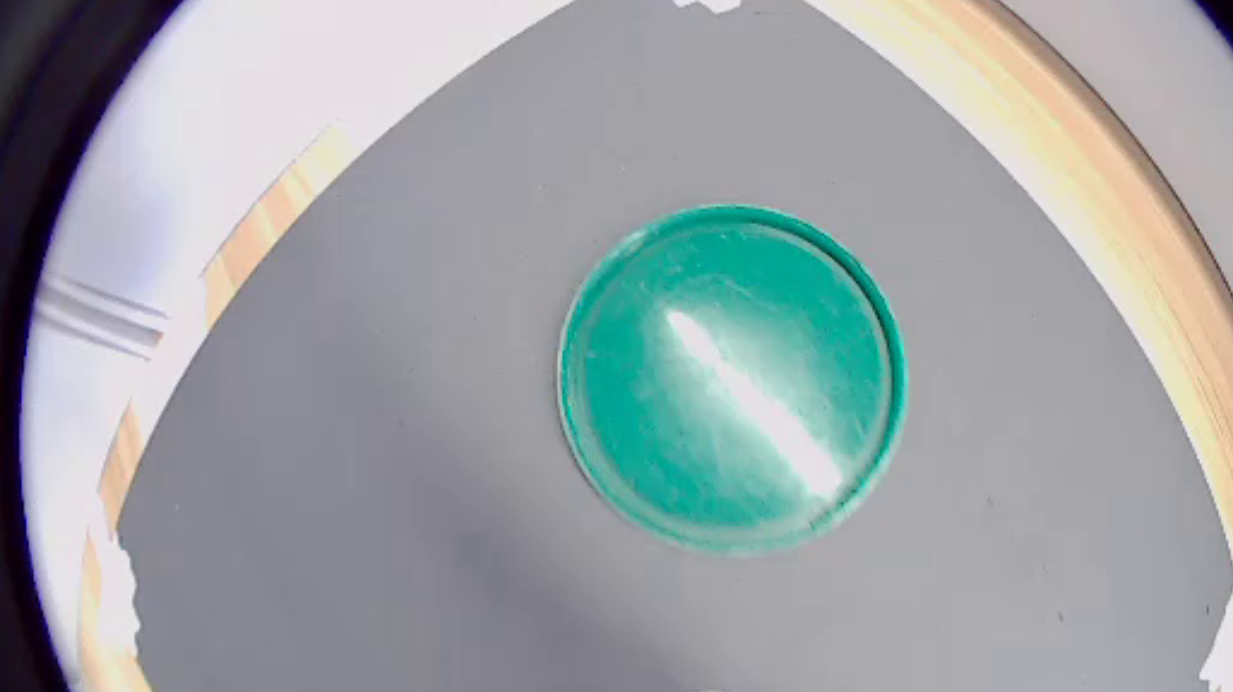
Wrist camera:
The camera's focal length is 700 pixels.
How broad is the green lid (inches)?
~3.4 inches
